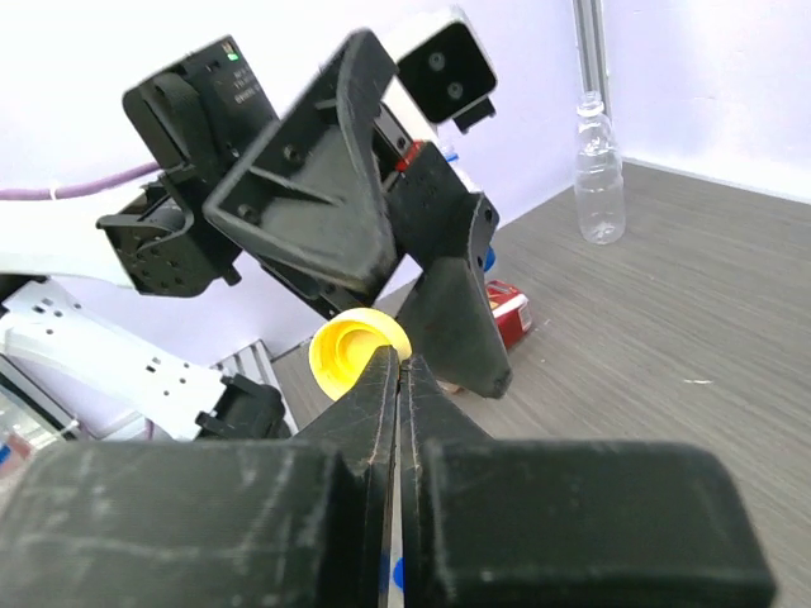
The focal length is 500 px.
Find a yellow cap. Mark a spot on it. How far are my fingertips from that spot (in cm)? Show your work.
Where the fingertips would meet: pixel (398, 363), depth ≈ 14.9 cm
Yellow cap: pixel (345, 342), depth ≈ 14.8 cm
Forward = object depth - fingertip depth = 14.8 - 14.9 = -0.1 cm
Right of the fingertips ≈ -1.6 cm
Down from the fingertips ≈ -0.6 cm
Straight-line distance = √(forward² + right² + down²) = √((-0.1)² + (-1.6)² + (-0.6)²) = 1.7 cm
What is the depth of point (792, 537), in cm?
36.1
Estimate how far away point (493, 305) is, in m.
0.579
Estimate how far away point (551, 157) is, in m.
0.908
